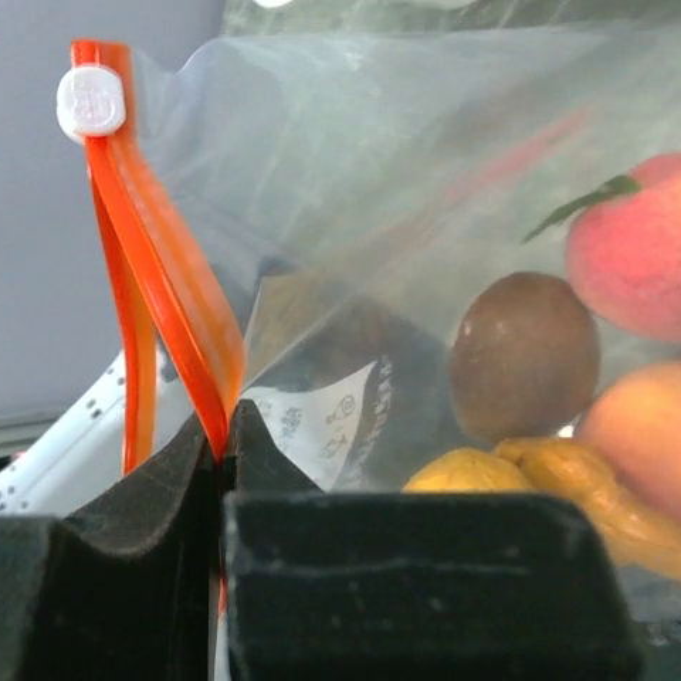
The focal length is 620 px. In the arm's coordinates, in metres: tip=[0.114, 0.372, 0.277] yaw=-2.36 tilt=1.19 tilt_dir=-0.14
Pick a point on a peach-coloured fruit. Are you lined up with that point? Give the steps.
Peach-coloured fruit: at (677, 424)
Spot straight below the gripper: (634, 370)
Gap right in the image ~ 0.020 m
Gap up in the image ~ -0.020 m
Image right, in the arm's axes = (cos(yaw), sin(yaw)) = (cos(-2.36), sin(-2.36)) = (-0.710, -0.704)
Image up, in the arm's axes = (-sin(yaw), cos(yaw)) = (0.704, -0.710)
Move = gap right * image right + gap up * image up = 0.020 * (-0.710, -0.704) + (-0.020) * (0.704, -0.710) = (-0.028, 0.000) m
Target = tip + move = (0.114, 0.372) + (-0.028, 0.000) = (0.086, 0.372) m
Length of the move = sqrt((-0.028)**2 + 0.000**2) = 0.028 m
Lined up (within 0.02 m)? 0.028 >= 0.02, so no
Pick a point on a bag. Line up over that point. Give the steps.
Bag: at (677, 105)
Spot straight below the gripper: (634, 370)
Gap right in the image ~ -0.010 m (as if seen from straight overhead; perspective puts the point's pixel right of the landing spot)
Gap up in the image ~ 0.124 m
Image right, in the arm's axes = (cos(yaw), sin(yaw)) = (cos(-2.36), sin(-2.36)) = (-0.710, -0.704)
Image up, in the arm's axes = (-sin(yaw), cos(yaw)) = (0.704, -0.710)
Move = gap right * image right + gap up * image up = -0.010 * (-0.710, -0.704) + 0.124 * (0.704, -0.710) = (0.094, -0.081) m
Target = tip + move = (0.114, 0.372) + (0.094, -0.081) = (0.208, 0.291) m
Length of the move = sqrt(0.094**2 + (-0.081)**2) = 0.124 m
Lined up before the move (within 0.02 m)? 0.124 >= 0.02, so no
